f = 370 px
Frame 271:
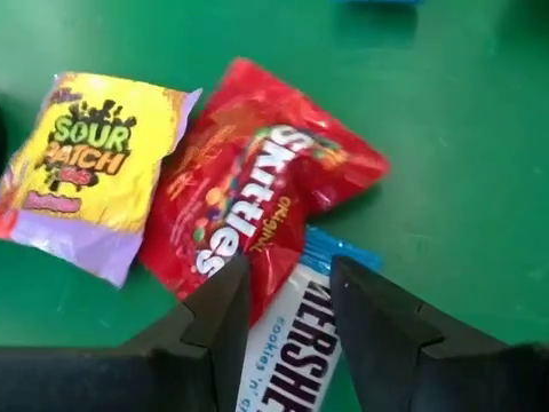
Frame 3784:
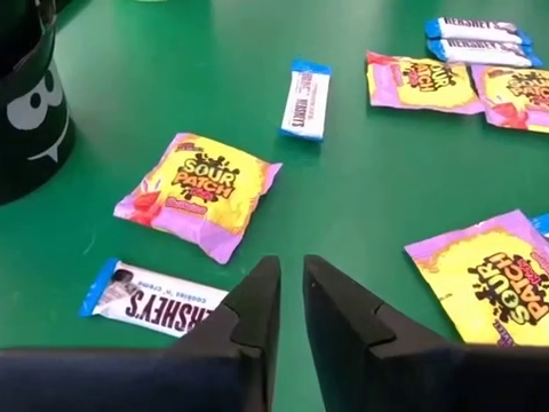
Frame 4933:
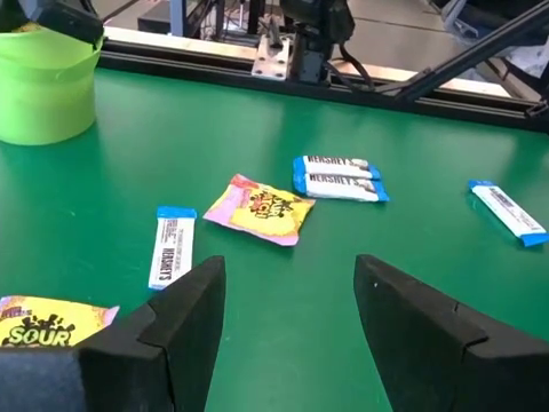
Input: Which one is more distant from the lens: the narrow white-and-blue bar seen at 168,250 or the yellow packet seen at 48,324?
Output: narrow white-and-blue bar
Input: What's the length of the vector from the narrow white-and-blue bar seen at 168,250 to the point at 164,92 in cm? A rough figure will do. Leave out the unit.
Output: 30
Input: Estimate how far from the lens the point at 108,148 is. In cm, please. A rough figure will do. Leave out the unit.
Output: 39
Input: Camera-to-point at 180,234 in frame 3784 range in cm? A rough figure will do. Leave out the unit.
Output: 21
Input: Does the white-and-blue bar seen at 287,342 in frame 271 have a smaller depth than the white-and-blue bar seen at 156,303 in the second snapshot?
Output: yes
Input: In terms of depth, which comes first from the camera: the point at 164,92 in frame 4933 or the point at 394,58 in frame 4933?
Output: point at 164,92 in frame 4933
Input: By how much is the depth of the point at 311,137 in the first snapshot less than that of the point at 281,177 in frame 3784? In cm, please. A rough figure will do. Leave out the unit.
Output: 13
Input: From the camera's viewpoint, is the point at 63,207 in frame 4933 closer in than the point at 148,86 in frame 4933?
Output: yes
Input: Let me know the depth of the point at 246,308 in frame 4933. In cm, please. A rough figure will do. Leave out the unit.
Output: 26
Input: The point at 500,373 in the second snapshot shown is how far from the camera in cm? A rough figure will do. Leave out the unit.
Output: 4
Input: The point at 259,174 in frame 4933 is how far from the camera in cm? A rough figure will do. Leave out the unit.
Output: 38
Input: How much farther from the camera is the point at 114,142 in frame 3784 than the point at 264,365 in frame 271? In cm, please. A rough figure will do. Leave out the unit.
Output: 15
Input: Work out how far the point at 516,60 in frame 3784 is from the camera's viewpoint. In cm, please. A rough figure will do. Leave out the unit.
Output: 33
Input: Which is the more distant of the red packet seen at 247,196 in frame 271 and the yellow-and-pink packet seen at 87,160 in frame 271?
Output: yellow-and-pink packet
